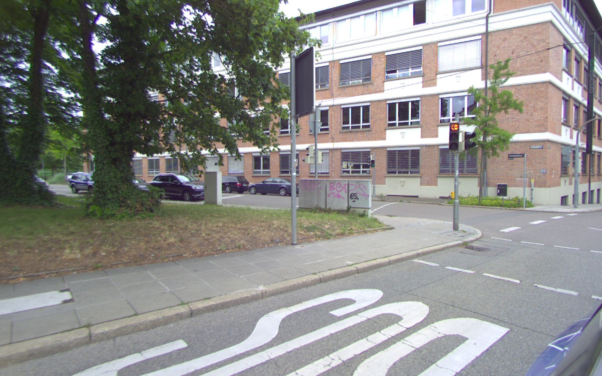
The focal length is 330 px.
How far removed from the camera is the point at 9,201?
10.2 m

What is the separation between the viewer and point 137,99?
7.72 metres

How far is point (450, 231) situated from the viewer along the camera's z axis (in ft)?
31.4

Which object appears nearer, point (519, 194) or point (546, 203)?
point (519, 194)

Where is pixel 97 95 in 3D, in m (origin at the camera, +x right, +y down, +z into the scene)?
(-4.87, -2.12, 7.76)

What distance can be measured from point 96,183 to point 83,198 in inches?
21.8

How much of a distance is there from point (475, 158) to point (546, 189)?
14.8ft

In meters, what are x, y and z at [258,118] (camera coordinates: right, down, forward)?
(-1.28, -2.03, 9.87)

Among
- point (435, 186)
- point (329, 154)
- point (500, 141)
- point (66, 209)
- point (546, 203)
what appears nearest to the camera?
point (66, 209)

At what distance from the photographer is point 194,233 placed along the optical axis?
6.73m

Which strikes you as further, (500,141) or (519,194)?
(519,194)

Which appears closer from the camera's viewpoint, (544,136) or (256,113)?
(256,113)

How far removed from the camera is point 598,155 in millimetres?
33513

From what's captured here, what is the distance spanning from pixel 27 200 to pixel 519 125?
26649 millimetres

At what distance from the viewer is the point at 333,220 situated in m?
9.70

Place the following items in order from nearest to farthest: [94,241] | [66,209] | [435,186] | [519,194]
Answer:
[94,241], [66,209], [519,194], [435,186]

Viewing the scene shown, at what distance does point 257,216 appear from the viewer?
30.8 ft

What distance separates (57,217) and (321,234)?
6.55 m

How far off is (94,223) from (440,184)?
23.1 metres

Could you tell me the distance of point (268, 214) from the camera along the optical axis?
404 inches

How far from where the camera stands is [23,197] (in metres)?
10.4

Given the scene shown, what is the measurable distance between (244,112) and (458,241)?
20.9 ft

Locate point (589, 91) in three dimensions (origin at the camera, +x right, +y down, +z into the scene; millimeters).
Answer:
(25362, -8197, 29321)
